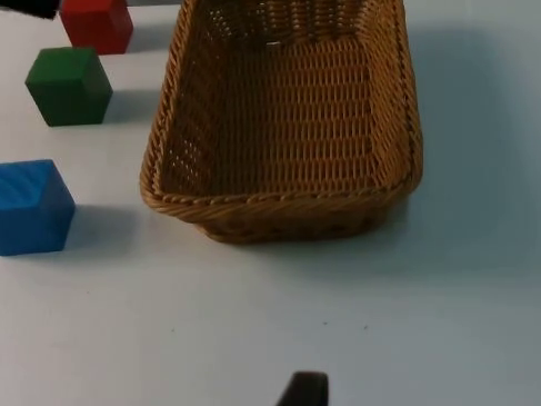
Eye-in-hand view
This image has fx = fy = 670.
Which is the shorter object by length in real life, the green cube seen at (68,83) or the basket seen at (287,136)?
the green cube
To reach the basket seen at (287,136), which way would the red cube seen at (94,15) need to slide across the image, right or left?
right
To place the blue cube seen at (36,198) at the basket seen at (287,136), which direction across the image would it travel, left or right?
right
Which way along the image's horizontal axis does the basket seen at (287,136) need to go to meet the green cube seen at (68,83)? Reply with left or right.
left
